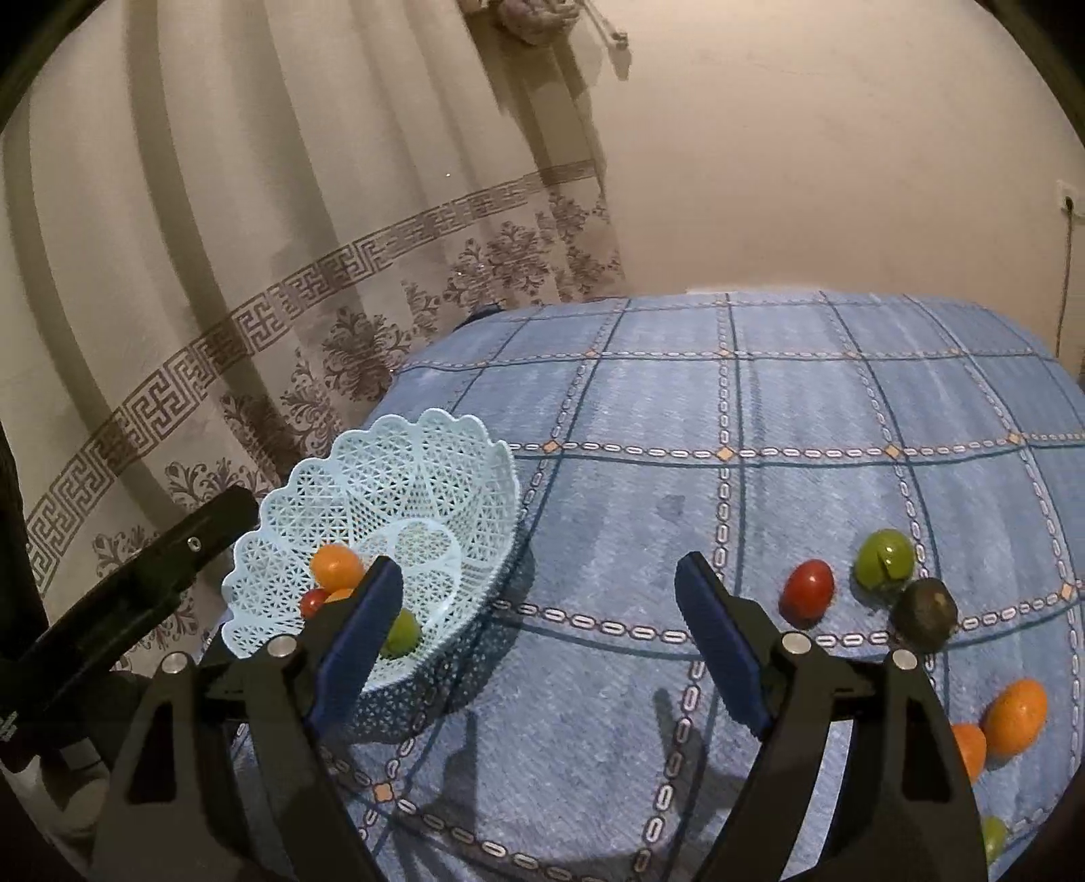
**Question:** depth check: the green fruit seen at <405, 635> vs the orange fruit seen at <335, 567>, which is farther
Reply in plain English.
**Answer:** The orange fruit is the farther one.

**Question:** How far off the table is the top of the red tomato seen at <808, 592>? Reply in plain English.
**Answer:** Its top is 2.5 cm up.

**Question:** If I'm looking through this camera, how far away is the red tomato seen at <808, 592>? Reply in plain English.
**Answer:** About 15.6 cm from the camera.

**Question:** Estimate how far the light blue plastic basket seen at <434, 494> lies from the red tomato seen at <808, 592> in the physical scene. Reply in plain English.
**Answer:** ~24.8 cm

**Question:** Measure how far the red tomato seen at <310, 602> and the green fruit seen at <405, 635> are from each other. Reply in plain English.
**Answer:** About 7.7 cm.

